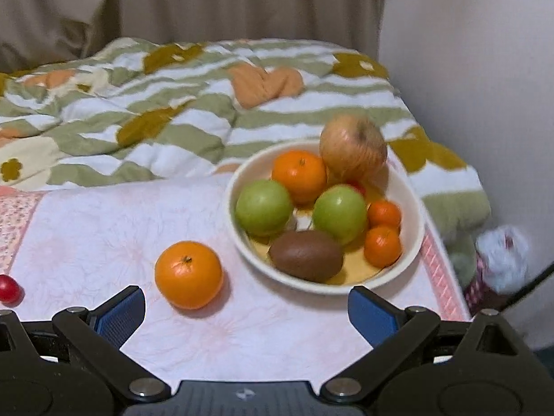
Should the camera pan left to bring the loose orange at <188, 273> to the centre of the shot?
[A] no
[B] yes
B

After turning this image 90 degrees to the left, is the loose orange at <188, 273> in the bottom or top half?
[A] top
[B] bottom
B

